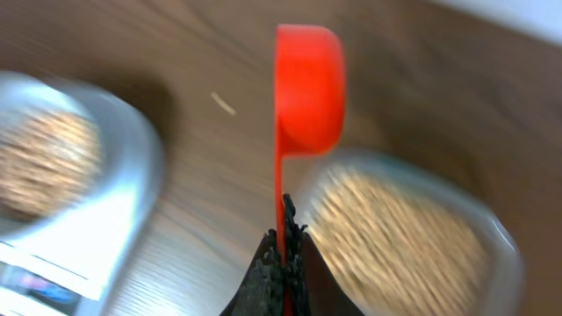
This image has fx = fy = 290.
Q1. Tell me the distance from the viewpoint to pixel (x=393, y=244).
A1. Its depth is about 23.2cm.

Q2. farther from camera: pixel (x=108, y=147) or pixel (x=233, y=27)?
A2. Pixel (x=233, y=27).

Q3. Is pixel (x=419, y=247) farther from the camera than pixel (x=194, y=38)? (Y/N)
A3. N

Q4. What distance is pixel (x=533, y=125) from the camera at?
A4. 29.6cm from the camera.

